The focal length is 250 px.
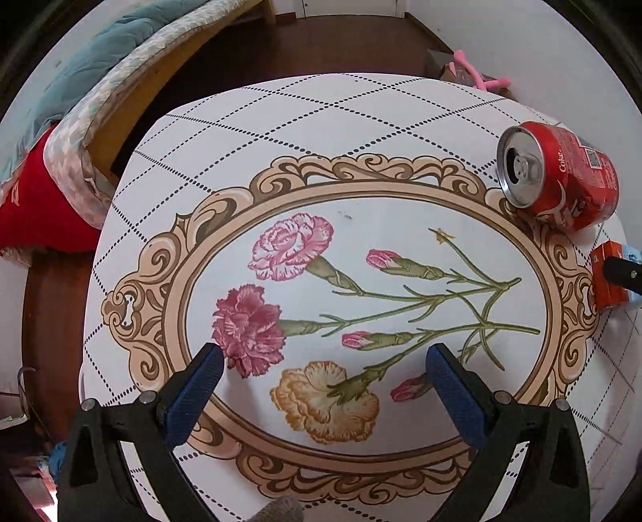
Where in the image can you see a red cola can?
(559,177)

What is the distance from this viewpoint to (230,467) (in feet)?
0.325

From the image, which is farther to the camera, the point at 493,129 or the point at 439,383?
the point at 493,129

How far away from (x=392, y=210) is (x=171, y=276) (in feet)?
0.456

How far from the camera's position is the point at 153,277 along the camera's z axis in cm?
13.5

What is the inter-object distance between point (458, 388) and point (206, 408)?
0.125m

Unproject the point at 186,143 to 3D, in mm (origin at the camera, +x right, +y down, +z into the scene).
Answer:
(-119, -112, 168)

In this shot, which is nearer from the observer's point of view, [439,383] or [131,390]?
[439,383]

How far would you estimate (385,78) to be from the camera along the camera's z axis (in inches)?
6.78

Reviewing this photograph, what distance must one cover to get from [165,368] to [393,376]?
12.9 cm

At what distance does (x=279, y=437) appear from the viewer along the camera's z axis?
0.340ft

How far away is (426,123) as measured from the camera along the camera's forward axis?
0.151m

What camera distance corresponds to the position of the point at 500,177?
0.130 m

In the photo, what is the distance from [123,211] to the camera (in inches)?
6.15

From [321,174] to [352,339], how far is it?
0.098 m

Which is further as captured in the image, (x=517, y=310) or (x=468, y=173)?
(x=468, y=173)

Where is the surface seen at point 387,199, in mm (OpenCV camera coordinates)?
(37, -42, 134)

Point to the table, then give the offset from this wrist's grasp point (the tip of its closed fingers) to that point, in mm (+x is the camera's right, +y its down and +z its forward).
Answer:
[281,132], offset (-31, -138, 27)

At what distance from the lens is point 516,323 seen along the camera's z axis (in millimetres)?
107
